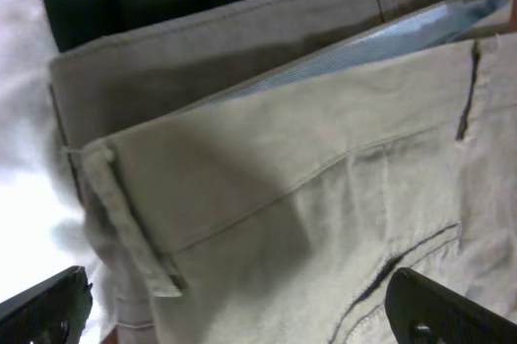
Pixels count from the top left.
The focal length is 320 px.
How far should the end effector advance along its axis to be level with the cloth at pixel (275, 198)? Around 31 mm.
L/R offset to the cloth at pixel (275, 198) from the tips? 14 mm right.
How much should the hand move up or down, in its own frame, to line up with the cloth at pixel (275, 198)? 11 mm up.
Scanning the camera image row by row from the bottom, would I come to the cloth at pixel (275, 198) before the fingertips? No.
